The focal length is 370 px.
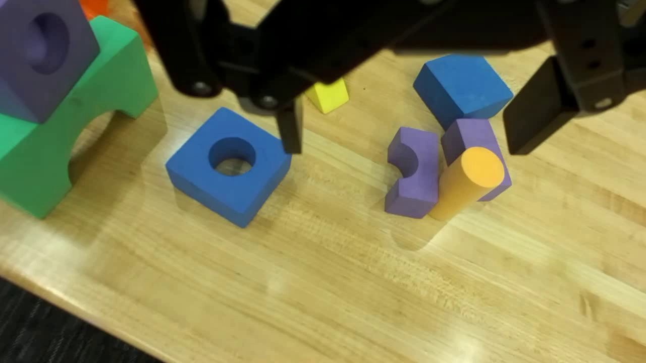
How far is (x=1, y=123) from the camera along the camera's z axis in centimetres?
16.1

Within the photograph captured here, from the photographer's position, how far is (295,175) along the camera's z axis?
23.8cm

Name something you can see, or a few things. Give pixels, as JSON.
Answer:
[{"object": "plain blue block", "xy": [465, 88]}, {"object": "upright orange cylinder", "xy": [464, 182]}]
